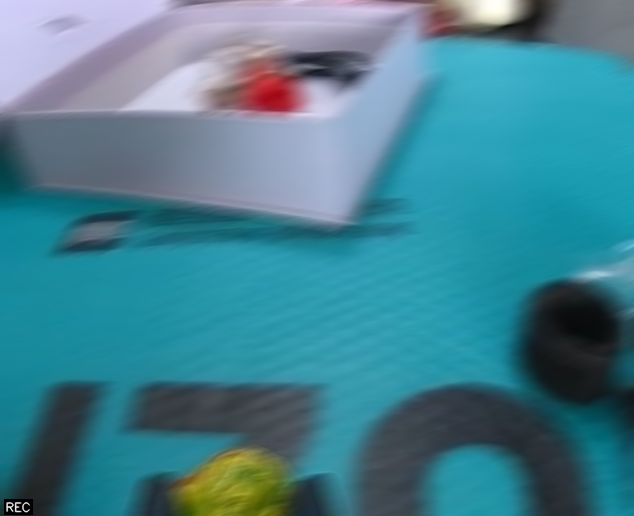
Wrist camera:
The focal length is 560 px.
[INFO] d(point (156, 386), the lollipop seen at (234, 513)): 114 mm.
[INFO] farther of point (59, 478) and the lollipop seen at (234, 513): Point (59, 478).
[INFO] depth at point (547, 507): 157 mm.
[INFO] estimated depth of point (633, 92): 381 mm.
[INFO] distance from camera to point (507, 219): 275 mm.
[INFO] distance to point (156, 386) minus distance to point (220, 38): -267 mm.
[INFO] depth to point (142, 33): 428 mm.
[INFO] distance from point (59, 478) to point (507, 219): 235 mm.
